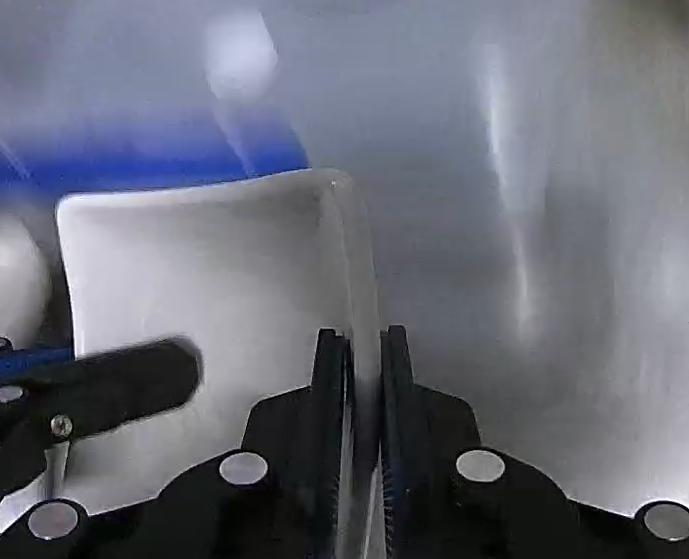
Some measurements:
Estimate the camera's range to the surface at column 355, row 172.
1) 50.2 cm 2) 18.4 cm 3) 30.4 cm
3
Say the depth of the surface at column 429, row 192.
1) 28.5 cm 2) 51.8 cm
1
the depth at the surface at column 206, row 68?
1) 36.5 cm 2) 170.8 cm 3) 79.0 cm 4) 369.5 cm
1
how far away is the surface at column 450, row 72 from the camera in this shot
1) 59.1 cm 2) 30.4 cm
2
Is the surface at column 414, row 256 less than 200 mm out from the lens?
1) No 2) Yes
1
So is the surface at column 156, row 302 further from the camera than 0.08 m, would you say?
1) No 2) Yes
2
